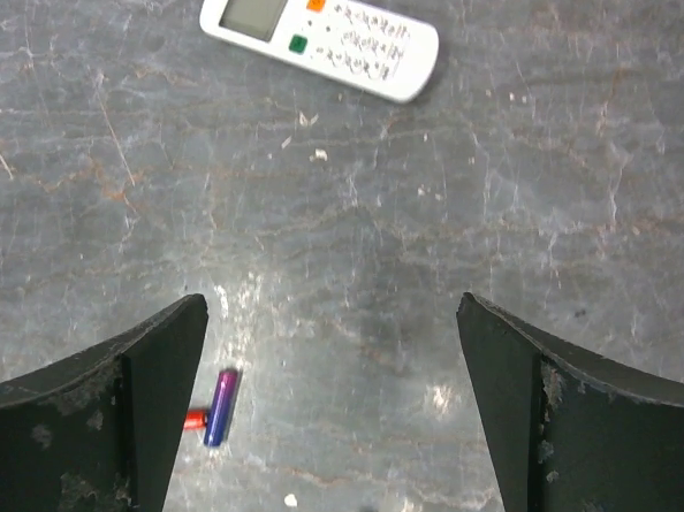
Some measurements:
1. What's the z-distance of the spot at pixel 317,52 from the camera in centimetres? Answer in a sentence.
The camera is separated from the spot at pixel 317,52 by 25.5 cm.
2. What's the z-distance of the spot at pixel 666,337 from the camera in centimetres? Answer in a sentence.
The camera is separated from the spot at pixel 666,337 by 24.3 cm.
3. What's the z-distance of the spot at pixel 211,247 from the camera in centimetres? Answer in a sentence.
The camera is separated from the spot at pixel 211,247 by 27.6 cm.
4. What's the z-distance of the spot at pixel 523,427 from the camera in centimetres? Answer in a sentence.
The camera is separated from the spot at pixel 523,427 by 10.1 cm.
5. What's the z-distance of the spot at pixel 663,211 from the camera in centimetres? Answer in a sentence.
The camera is separated from the spot at pixel 663,211 by 24.8 cm.
